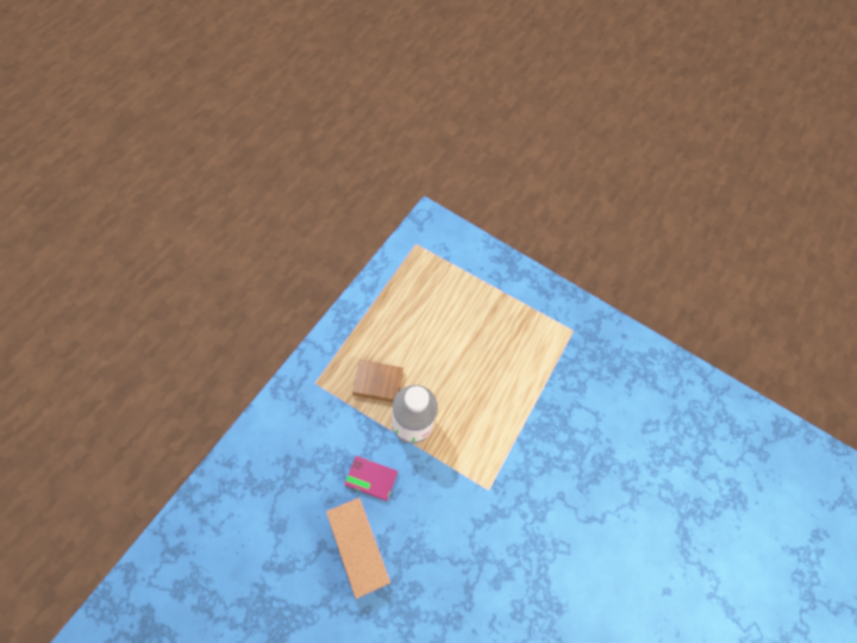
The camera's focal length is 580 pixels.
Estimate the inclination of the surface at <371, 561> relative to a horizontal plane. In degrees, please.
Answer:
0
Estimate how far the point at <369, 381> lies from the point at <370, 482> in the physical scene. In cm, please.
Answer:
14.5
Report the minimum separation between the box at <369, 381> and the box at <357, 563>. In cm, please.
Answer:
14.5
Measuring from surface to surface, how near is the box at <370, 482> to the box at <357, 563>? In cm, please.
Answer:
1.1
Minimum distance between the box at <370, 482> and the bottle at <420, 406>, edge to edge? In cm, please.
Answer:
4.3
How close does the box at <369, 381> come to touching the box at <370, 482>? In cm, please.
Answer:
8.8
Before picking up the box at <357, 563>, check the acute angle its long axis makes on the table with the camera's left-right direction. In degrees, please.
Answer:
67
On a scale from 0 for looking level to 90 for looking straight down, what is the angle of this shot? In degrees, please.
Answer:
65
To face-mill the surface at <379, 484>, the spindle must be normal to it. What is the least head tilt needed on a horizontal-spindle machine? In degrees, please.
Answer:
90
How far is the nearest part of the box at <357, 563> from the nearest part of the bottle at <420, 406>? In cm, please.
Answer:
10.0
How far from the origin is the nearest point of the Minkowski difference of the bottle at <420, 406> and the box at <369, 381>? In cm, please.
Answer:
0.8
